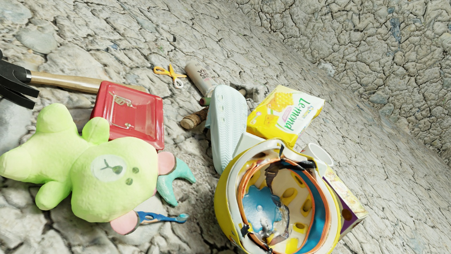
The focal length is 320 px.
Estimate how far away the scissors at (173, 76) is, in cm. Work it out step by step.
Edge pixels: (154, 66), (183, 87)
Actual size parallel to the image plane ≈ 10.3 cm
Size in the image = √((183 − 154)² + (87 − 66)²) = 36 px
Depth = focal length × actual size / size in the image = 320 × 10.3 / 36 = 91.6 cm
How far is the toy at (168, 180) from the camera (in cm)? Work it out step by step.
Edge pixels: (187, 165), (162, 197)
Actual size parallel to the image plane ≈ 7.6 cm
Size in the image = √((187 − 162)² + (197 − 165)²) = 41 px
Depth = focal length × actual size / size in the image = 320 × 7.6 / 41 = 59.3 cm
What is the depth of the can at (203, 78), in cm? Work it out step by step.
Edge pixels: (187, 63), (211, 94)
Actual size parallel to the image plane ≈ 12.3 cm
Size in the image = √((211 − 187)² + (94 − 63)²) = 39 px
Depth = focal length × actual size / size in the image = 320 × 12.3 / 39 = 100.9 cm
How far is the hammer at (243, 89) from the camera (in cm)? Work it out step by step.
Edge pixels: (179, 121), (263, 88)
Actual size parallel to the image plane ≈ 24.8 cm
Size in the image = √((263 − 179)² + (121 − 88)²) = 90 px
Depth = focal length × actual size / size in the image = 320 × 24.8 / 90 = 88.2 cm
